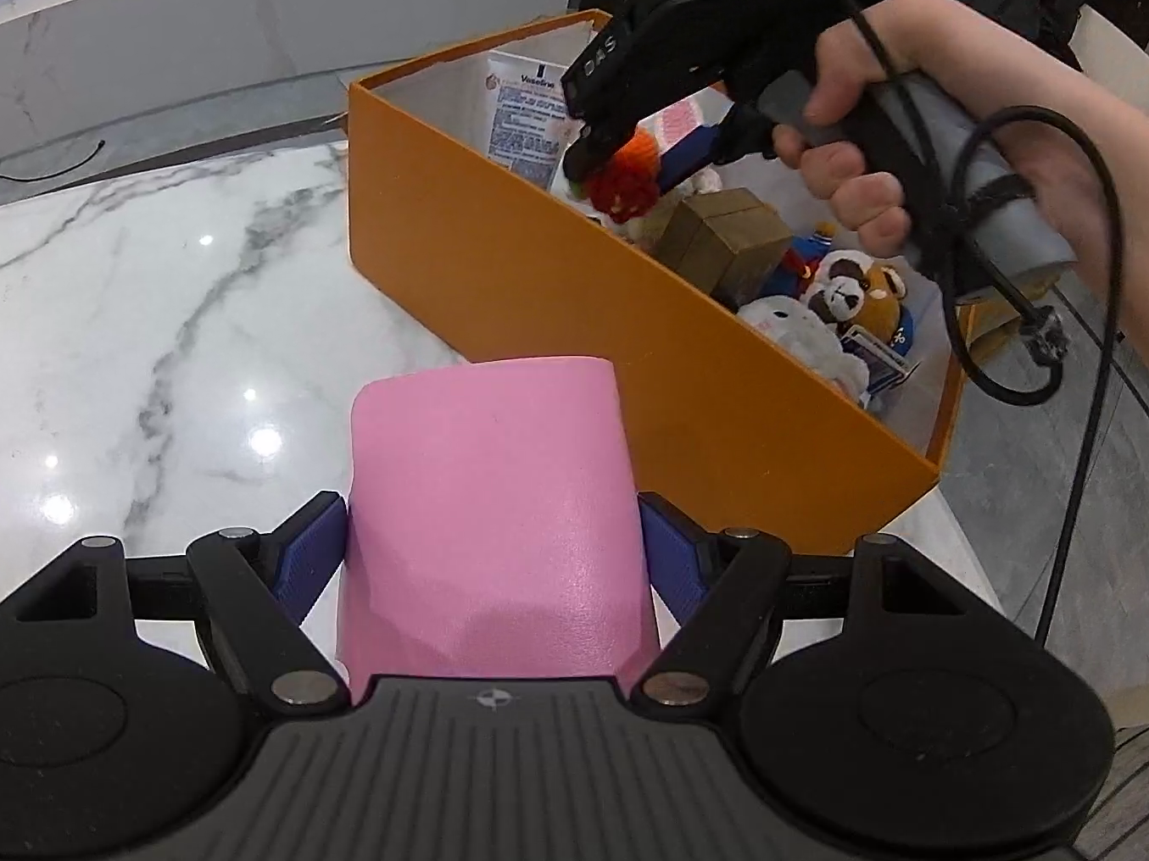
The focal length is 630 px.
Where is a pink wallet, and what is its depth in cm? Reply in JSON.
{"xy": [493, 556], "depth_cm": 10.8}
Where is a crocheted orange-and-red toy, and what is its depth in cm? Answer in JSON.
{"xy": [625, 192], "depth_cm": 27.3}
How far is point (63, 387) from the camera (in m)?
0.263
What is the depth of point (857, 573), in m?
0.074
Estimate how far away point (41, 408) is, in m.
0.253
